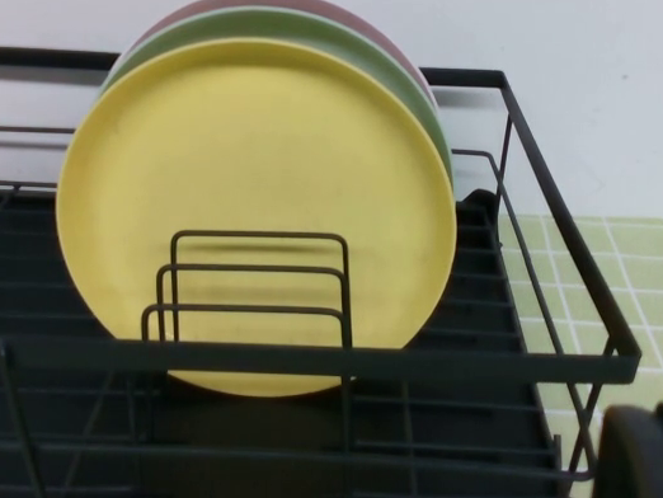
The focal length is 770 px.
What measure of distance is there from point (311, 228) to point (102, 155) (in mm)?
111

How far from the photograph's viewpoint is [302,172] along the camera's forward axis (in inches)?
15.38

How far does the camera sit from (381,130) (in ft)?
1.220

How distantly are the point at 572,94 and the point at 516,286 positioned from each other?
0.159 metres

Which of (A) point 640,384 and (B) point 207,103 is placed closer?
(B) point 207,103

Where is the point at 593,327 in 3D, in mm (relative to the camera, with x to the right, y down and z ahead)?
(193, 58, 565)

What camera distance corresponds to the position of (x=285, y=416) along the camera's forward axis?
449 mm

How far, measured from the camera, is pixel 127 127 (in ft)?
1.199

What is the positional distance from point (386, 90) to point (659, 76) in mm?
342

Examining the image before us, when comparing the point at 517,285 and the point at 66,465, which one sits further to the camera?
the point at 517,285

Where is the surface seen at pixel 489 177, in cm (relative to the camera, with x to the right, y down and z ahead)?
(13.5, -6.2, 65.7)

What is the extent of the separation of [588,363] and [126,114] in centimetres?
22.8

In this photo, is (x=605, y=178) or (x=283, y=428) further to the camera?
(x=605, y=178)

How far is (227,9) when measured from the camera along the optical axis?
33.6cm

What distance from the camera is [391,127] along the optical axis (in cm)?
37.1

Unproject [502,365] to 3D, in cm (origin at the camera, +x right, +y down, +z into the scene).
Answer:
(6.5, 4.4, 29.2)

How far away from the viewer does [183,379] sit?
1.506ft

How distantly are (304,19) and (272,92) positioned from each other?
1.42 inches

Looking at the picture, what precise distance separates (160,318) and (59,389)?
10.0 cm

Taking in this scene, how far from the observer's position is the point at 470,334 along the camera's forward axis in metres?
0.507

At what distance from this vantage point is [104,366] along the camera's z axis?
0.300m
